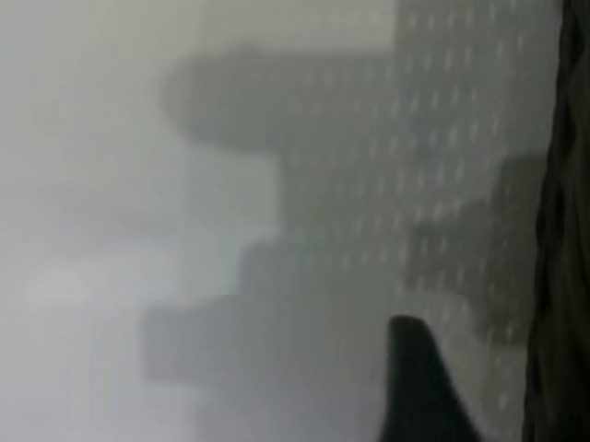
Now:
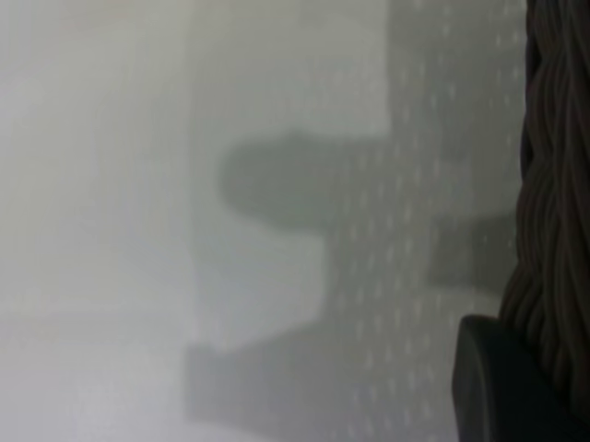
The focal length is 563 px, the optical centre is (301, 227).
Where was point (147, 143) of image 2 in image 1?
out of view
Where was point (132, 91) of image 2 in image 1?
out of view
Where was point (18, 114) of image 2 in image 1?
out of view
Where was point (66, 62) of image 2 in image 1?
out of view
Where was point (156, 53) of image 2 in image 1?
out of view
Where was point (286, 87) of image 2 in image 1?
out of view
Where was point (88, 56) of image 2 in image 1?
out of view
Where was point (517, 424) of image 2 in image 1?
on the gripper
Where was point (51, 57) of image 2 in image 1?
out of view
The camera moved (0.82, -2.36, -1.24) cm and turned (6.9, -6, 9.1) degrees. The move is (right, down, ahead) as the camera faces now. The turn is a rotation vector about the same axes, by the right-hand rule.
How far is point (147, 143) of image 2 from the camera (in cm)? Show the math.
Match in image 1: out of view, so can't triangulate
Estimated depth: about 20.6 cm
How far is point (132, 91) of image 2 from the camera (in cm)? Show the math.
Match in image 1: out of view, so can't triangulate
Estimated depth: about 20.6 cm
